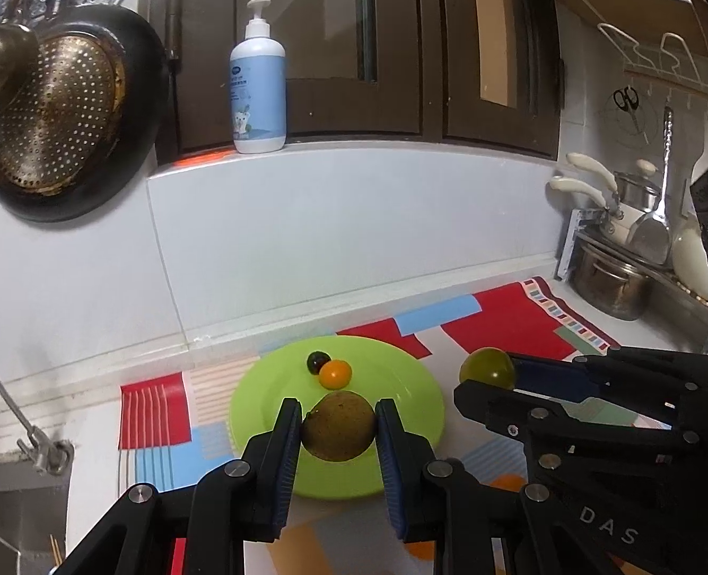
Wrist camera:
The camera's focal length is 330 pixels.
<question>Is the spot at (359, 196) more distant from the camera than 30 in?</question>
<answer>nope</answer>
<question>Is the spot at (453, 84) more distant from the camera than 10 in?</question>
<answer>yep</answer>
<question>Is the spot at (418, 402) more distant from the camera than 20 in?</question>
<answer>nope</answer>
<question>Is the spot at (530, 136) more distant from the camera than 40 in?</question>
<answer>nope</answer>
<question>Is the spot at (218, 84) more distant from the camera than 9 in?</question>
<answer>yep</answer>
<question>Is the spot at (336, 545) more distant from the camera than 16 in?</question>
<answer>nope</answer>
